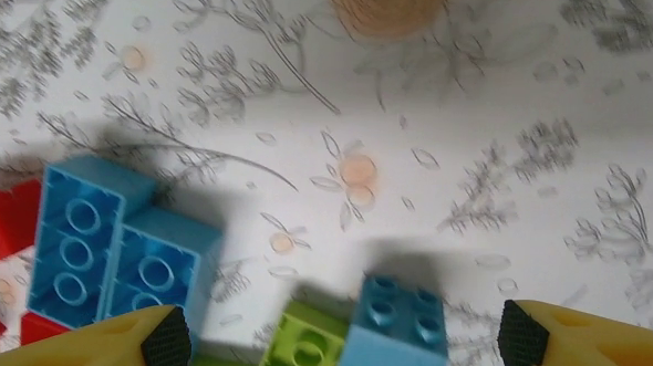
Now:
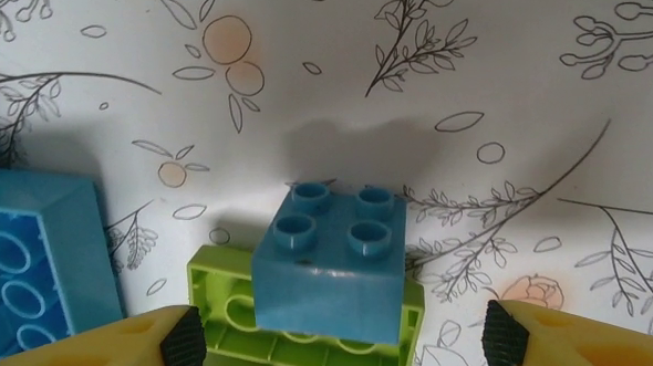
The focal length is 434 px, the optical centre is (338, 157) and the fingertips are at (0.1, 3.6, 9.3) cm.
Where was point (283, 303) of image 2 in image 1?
[364, 360]
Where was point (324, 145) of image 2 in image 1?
[399, 253]
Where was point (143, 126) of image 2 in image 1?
[273, 205]
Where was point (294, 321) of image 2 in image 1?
out of view
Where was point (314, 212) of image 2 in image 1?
[390, 300]
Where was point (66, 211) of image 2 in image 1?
[207, 254]
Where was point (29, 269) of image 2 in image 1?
[168, 289]
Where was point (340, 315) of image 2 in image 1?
out of view
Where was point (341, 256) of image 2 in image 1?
[407, 335]
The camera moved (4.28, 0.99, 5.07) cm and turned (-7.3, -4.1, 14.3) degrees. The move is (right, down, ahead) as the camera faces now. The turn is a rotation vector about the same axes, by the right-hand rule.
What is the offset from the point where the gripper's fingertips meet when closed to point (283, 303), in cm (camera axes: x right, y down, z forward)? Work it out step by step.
Same point in image 1: (364, 360)
Lens distortion: small
Corrected for the turn = (364, 360) rotated by (7.3, 4.1, -14.3) degrees = (434, 283)
Shift in x = 434 - 283 = 151 px
Pixels from centre = 434 - 338 = 96 px
Depth = (focal length × move right - pixels from centre × move ahead) / shift = (434 × 4.28 - 96 × 5.07) / 151 = (1857.52 - 486.72) / 151 = 1370.8 / 151 = 9.1 cm
Right of the camera = (x - centre x) × depth / focal length = (283 - 338) × 9.1 / 434 = -1.2 cm
Down from the camera = (y - centre y) × depth / focal length = (303 - 157) × 9.1 / 434 = 3.1 cm
Offset = (right, down, depth) - fingertips = (-1.2, 3.1, 9.1) - (0.1, 3.6, 9.3) = (-1.3, -0.5, -0.2) cm
Between the fingers? yes
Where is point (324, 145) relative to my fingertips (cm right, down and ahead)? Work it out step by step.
Same point in image 1: (399, 253)
Lens distortion: small
Corrected for the turn = (399, 253) rotated by (7.3, 4.1, -14.3) degrees = (444, 176)
Shift in x = 444 - 324 = 120 px
Pixels from centre = 444 - 338 = 106 px
Depth = (focal length × move right - pixels from centre × move ahead) / shift = (434 × 4.28 - 106 × 5.07) / 120 = (1857.52 - 537.42) / 120 = 1320.1 / 120 = 11.0 cm
Right of the camera = (x - centre x) × depth / focal length = (324 - 338) × 11.0 / 434 = -0.4 cm
Down from the camera = (y - centre y) × depth / focal length = (145 - 157) × 11.0 / 434 = -0.3 cm
Offset = (right, down, depth) - fingertips = (-0.4, -0.3, 11.0) - (0.1, 3.6, 9.3) = (-0.5, -3.9, 1.7) cm
Between the fingers? no
